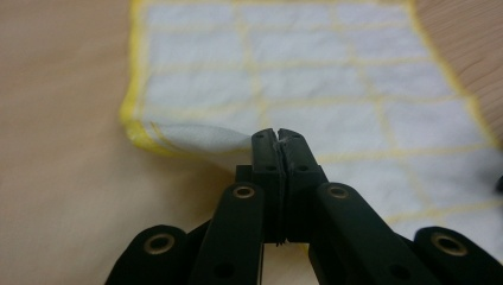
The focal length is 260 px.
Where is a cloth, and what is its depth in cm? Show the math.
Pixel: (309, 76)
Endpoints: (130, 49), (495, 140)
Apparent size = √((495 - 130)² + (140 - 49)²) = 376 px
Actual size ≈ 29.8 cm
Depth = focal length · actual size / apparent size = 260 · 29.8 / 376 = 20.6 cm
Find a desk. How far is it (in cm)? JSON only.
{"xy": [58, 147], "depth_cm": 15.7}
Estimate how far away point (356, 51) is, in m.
0.234
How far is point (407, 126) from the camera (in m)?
0.195
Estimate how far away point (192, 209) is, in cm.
14.9
